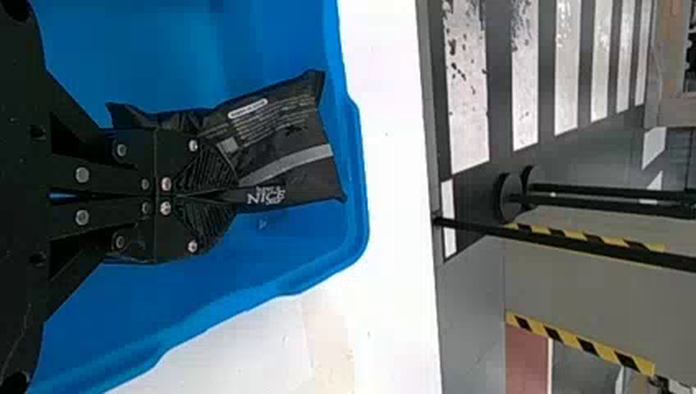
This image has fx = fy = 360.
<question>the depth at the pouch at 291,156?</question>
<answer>214 millimetres</answer>
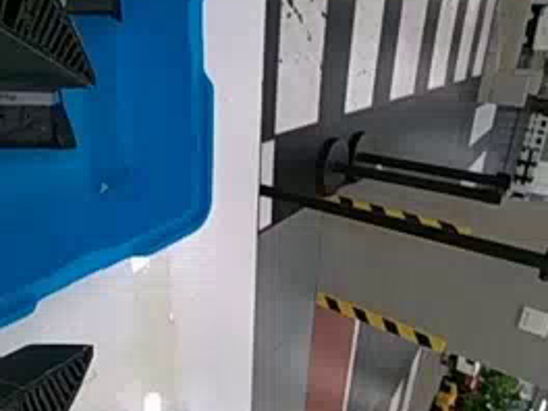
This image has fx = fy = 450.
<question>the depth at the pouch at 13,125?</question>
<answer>268 millimetres</answer>
